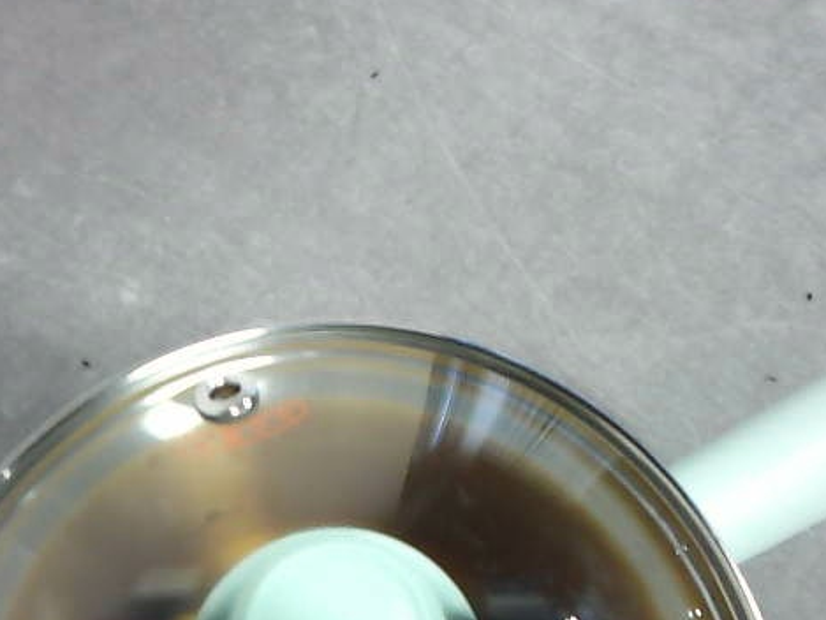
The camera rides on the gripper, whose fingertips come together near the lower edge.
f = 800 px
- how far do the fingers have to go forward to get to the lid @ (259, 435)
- About 4.9 cm along the axis.
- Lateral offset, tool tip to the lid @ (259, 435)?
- Something like 1.8 cm to the left.
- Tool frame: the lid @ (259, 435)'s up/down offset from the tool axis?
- The lid @ (259, 435) is 0.9 cm up.
